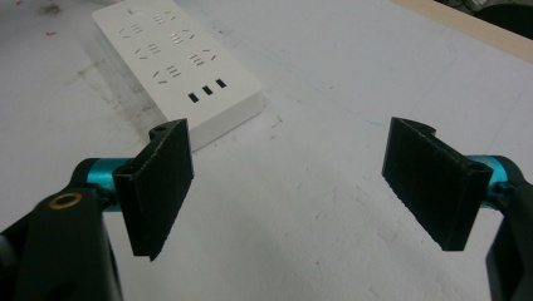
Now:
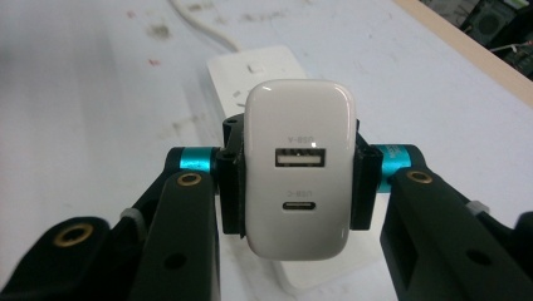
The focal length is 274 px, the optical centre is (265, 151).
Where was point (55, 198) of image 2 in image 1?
out of view
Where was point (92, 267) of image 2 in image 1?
on the gripper
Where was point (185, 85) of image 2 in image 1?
[83, 43]
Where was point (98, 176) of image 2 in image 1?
[19, 122]
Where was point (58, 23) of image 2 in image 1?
out of view
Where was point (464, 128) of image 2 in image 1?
[319, 17]
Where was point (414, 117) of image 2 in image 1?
[279, 19]
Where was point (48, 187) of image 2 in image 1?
out of view
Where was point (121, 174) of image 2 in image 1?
[39, 116]
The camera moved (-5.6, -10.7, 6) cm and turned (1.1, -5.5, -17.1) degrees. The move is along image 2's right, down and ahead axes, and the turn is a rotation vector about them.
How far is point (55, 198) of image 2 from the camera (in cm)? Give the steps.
Match in image 1: out of view, so can't triangulate
Depth ≈ 20.7 cm
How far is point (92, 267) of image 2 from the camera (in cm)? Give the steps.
Match in image 1: it moves with the camera, so can't triangulate
Depth ≈ 5.0 cm
